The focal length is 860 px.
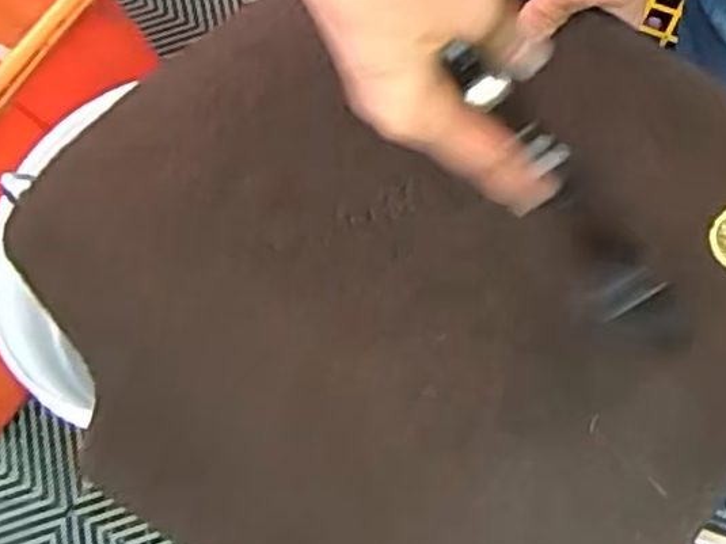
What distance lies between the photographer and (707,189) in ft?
1.436

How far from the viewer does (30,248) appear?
0.652 m

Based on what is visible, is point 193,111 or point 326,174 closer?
point 326,174

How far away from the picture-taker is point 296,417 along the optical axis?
0.585 meters

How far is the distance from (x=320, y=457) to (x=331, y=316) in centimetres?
9.7

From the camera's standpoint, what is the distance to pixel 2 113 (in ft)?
2.661

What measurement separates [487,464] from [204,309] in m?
0.211

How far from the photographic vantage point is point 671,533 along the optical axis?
49.8 cm

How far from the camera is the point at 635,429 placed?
49.5 cm

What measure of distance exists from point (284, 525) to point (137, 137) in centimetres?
28.0

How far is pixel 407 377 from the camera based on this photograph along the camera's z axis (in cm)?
54.3

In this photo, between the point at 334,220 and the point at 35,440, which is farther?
the point at 35,440

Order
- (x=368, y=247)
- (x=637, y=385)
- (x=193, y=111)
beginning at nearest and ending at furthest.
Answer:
(x=637, y=385)
(x=368, y=247)
(x=193, y=111)

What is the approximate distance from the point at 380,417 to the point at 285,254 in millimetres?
119

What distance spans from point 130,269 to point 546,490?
12.17 inches

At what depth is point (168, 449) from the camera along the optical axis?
2.087 feet

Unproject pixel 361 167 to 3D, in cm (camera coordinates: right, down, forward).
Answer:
(0.1, -6.5, 53.5)

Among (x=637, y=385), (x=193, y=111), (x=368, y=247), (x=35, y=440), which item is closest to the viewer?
(x=637, y=385)

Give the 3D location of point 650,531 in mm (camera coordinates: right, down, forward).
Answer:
(172, 155, 502)

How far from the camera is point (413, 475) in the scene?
1.817 ft

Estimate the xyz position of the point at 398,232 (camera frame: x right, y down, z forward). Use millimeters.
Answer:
(23, -24, 531)

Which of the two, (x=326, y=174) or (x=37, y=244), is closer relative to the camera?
(x=326, y=174)

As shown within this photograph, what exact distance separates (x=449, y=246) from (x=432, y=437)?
0.122 metres
